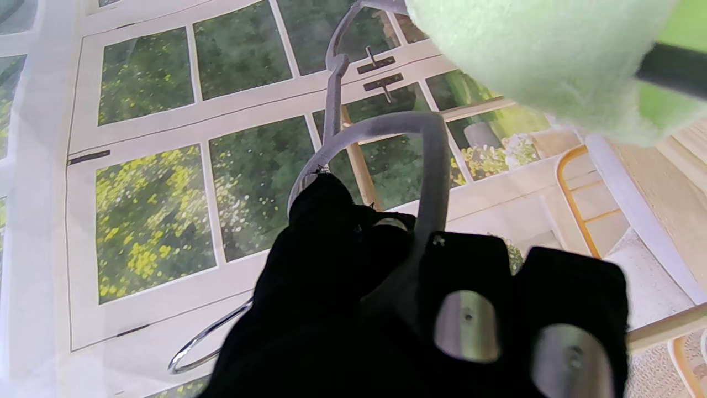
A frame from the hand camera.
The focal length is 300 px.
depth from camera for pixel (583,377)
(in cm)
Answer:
6.7 cm.
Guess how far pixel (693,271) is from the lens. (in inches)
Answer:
15.6 in.
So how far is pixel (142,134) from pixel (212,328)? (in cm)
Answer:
36.6 cm.
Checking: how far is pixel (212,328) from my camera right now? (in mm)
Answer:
425 mm.
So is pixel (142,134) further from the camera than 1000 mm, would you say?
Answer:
No.
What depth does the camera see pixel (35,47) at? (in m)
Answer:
0.599 m.
